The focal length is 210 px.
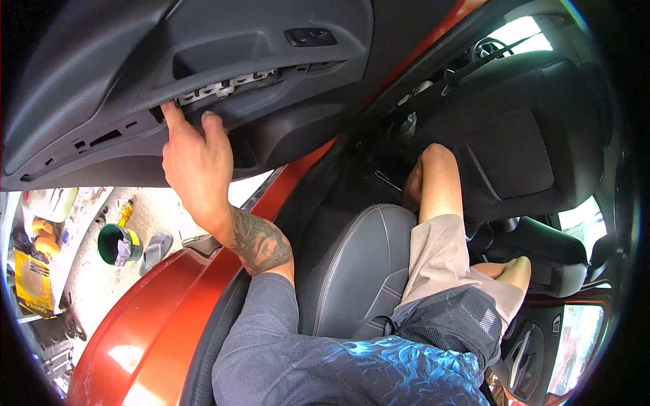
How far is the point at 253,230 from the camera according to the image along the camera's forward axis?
0.835ft

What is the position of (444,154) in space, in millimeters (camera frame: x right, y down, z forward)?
(327, -127, 438)

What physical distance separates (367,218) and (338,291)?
15.7 cm

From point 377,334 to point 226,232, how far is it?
0.386m

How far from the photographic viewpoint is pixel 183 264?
0.323 metres

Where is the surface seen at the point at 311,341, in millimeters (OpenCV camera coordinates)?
(-4, 182, 233)

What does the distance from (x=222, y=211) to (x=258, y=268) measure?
152 millimetres

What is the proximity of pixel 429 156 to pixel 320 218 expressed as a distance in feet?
1.291

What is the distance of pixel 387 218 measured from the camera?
43.3 cm

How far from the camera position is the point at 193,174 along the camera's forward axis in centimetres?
16.1

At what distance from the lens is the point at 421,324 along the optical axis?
28.9 centimetres

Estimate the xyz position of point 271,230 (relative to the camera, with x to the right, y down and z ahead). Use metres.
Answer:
(-0.062, 0.039, 0.299)

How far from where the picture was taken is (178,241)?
31.17 inches

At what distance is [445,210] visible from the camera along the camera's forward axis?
0.392m

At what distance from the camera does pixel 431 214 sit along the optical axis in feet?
1.330

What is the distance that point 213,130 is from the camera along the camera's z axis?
6.93 inches
